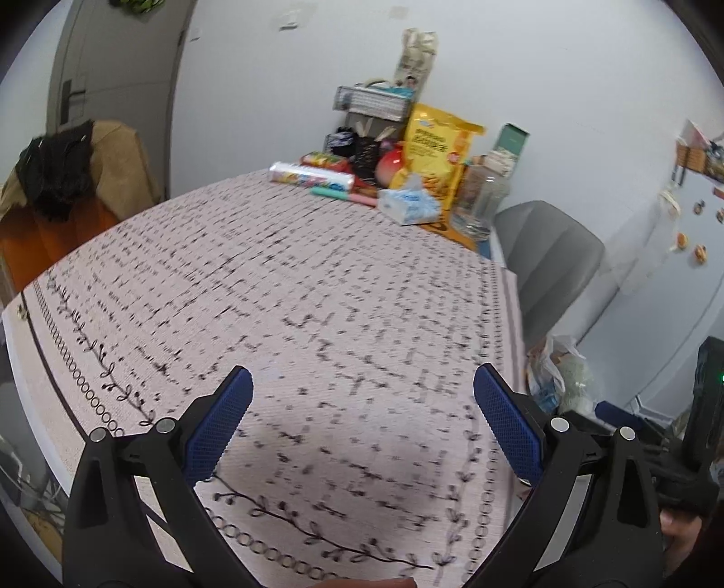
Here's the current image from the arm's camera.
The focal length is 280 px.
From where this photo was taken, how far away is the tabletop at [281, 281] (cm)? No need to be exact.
35 centimeters.
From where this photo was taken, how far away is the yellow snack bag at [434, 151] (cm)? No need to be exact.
68 centimeters.
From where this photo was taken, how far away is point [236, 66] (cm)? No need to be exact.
96 centimeters.
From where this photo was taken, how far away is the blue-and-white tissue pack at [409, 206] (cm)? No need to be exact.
56 centimeters.
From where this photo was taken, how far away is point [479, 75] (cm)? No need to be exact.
71 centimeters.
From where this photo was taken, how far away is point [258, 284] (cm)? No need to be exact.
33 centimeters.
